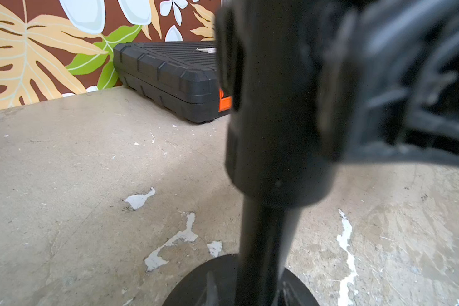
Q: What's the horizontal offset of the black case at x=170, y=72 from the tool tip in this view?
A: Left 12.7 centimeters
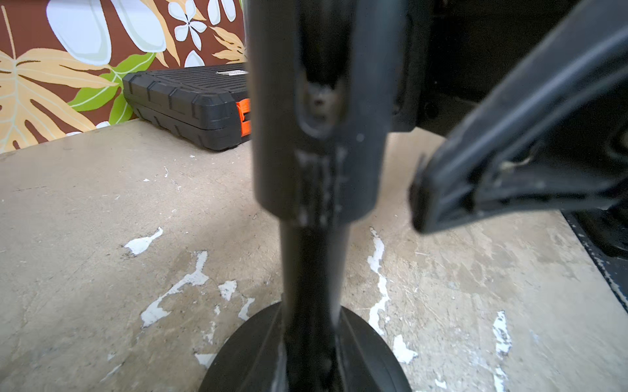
Q: What's the horizontal offset of the tool case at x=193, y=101 from the tool tip in this view?
A: Left 16.5 centimeters
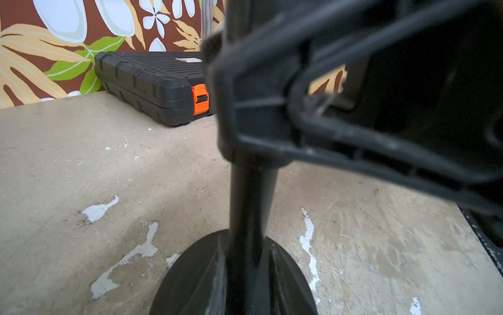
Q: What's the horizontal offset of the glossy orange latch from the tool tip in this view?
A: Left 9.1 centimeters
